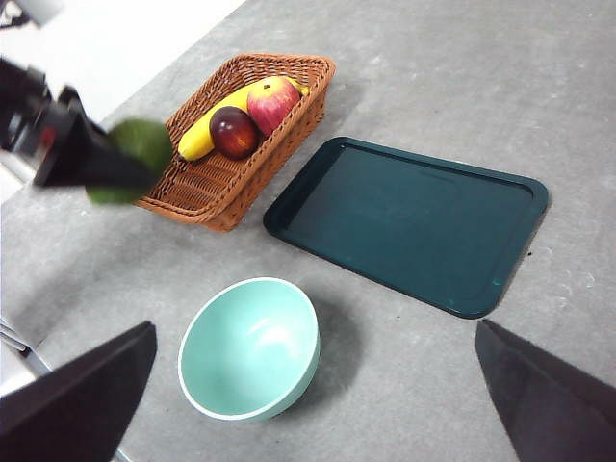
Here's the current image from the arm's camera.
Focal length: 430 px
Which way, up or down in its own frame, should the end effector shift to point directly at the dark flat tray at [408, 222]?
down

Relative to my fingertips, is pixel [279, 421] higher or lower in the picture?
lower

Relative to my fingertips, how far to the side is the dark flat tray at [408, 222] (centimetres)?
right: 9.4

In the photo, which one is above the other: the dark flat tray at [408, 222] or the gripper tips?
the dark flat tray at [408, 222]

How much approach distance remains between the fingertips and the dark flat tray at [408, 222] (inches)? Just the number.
12.2

